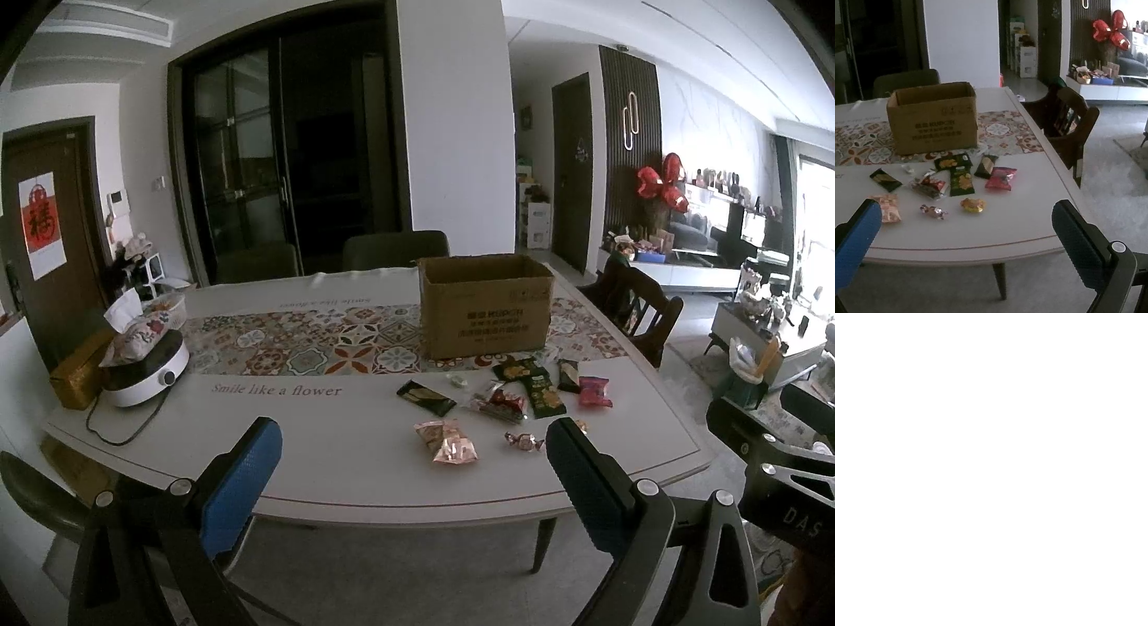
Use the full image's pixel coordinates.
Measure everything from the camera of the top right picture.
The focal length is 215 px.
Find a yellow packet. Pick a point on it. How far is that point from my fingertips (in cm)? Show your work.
Where the fingertips would meet: pixel (969, 196), depth ≈ 12.9 cm
Yellow packet: pixel (973, 205), depth ≈ 39.5 cm
Forward = object depth - fingertip depth = 39.5 - 12.9 = 26.6 cm
Right of the fingertips ≈ 1.0 cm
Down from the fingertips ≈ 9.2 cm
Total distance = √(forward² + right² + down²) = √(26.6² + 1.0² + 9.2²) = 28.2 cm
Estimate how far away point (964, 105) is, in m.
0.53
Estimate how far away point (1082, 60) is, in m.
2.40
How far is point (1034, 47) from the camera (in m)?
3.47
